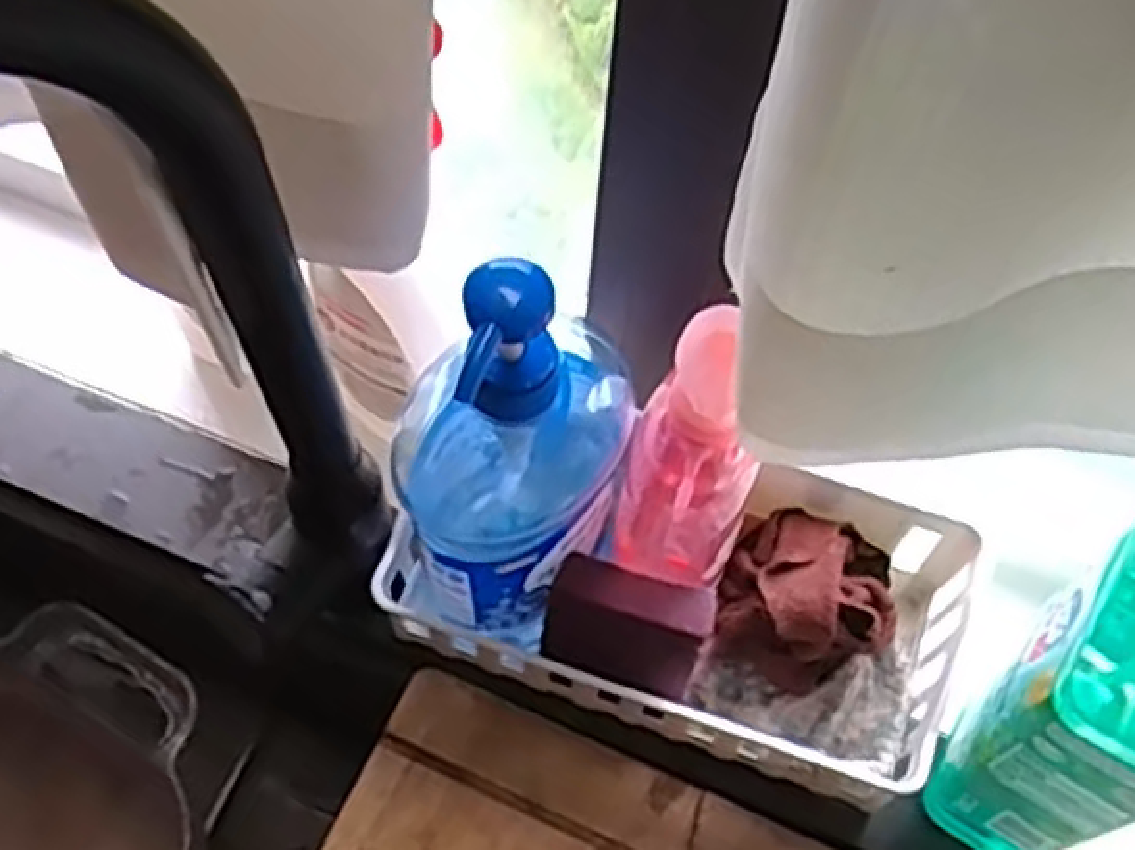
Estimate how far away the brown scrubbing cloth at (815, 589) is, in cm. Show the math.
Edges: (797, 507), (797, 695)
Real size ≈ 9.0 cm
Apparent size = 695 − 507 = 188 px
Focal length ≈ 1150 px
Distance from the camera = focal length × real size / apparent size = 1150 × 9.0 / 188 = 55.1 cm
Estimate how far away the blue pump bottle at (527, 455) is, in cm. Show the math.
Edges: (553, 292), (405, 603)
Real size ≈ 14.3 cm
Apparent size = √((553 − 405)² + (603 − 292)²) = 344 px
Distance from the camera = focal length × real size / apparent size = 1150 × 14.3 / 344 = 47.8 cm
